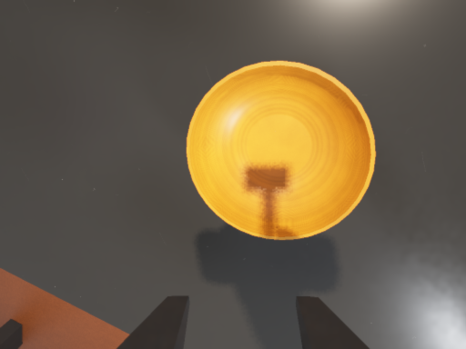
Along the tool axis, the bowl at (280, 150) sits beyond the tool tip by 19 cm.
Counting only the direction the gripper points, the spot at pixel (129, 242) is ahead of the jaw tips by 22 cm.
From the end effector fingertips to the spot at pixel (355, 216) it is 22 cm.
The along-axis distance from the fingertips to the spot at pixel (22, 68) works out to 26 cm.
The sideways and vertical offset from the gripper's axis to the spot at pixel (22, 68) is 25 cm left and 6 cm up.
I need to move sideways to line up with the bowl at (280, 150), and the move is 4 cm right.
With the gripper as reference, the spot at pixel (129, 242) sits to the left.
